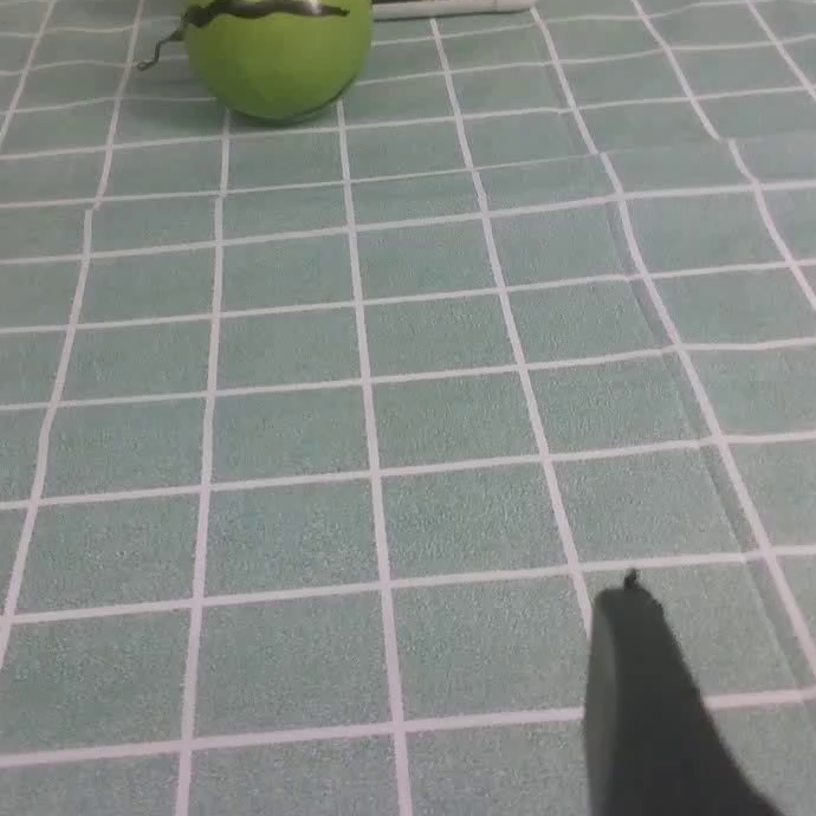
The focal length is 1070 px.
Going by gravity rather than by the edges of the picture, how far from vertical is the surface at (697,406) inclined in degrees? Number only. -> 90
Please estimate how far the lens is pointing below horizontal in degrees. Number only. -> 42
